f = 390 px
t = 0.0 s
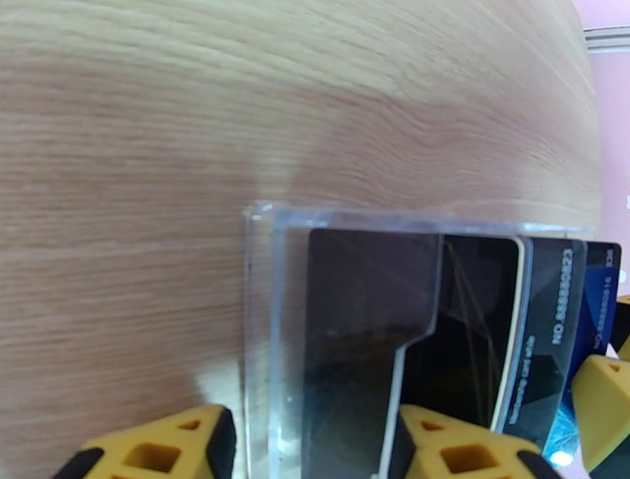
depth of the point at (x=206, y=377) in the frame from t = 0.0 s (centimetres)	9.5
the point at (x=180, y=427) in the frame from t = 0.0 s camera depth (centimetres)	7.6
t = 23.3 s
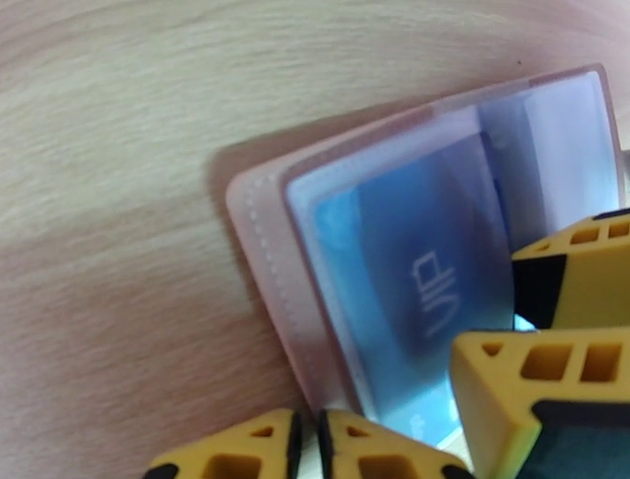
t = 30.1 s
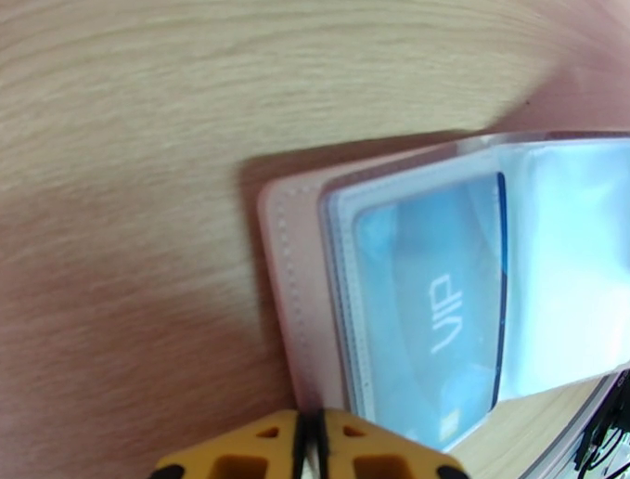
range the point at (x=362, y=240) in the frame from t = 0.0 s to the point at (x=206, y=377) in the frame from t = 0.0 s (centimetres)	5.3
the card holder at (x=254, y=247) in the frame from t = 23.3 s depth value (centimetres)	8.0
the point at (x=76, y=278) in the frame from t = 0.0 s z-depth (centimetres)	7.3
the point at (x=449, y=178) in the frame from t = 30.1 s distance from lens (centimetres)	8.9
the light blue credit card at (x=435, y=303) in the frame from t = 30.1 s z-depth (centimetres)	9.3
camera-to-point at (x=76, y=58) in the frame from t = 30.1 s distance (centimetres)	5.7
